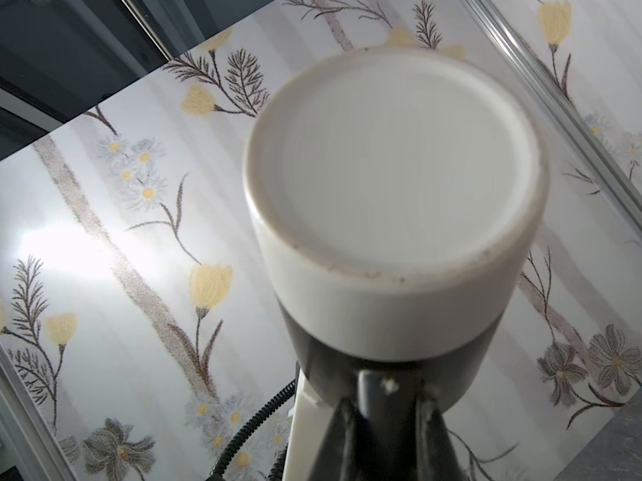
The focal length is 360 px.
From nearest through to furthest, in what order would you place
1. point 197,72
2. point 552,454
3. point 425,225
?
point 425,225 → point 552,454 → point 197,72

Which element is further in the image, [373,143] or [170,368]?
[170,368]

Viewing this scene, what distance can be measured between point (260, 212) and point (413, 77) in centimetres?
4.5

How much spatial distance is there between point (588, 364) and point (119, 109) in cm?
95.6

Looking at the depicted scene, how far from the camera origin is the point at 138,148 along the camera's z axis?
705 millimetres

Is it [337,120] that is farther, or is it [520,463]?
[520,463]

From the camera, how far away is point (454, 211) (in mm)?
65

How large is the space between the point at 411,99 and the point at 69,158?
78.5cm

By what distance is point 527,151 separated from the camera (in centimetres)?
6.7

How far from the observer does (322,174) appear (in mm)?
73

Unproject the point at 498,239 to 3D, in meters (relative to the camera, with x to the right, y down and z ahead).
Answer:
(0.032, 0.000, 0.061)

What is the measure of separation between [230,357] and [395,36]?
63.4cm

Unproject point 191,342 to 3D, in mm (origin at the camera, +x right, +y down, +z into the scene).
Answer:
(-205, 154, 663)

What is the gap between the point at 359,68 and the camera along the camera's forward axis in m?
0.083

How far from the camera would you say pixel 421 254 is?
6.3cm

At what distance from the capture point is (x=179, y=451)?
2.123 feet

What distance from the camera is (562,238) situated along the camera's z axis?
0.636 meters

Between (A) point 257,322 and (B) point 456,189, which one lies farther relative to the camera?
(A) point 257,322

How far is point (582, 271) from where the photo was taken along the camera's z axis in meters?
0.626

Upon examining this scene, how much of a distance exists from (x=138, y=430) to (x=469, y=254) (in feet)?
2.365

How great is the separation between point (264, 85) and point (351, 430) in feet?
2.312

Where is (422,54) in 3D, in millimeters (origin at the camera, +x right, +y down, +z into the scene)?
(24, -42, 81)

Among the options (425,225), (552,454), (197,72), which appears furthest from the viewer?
(197,72)
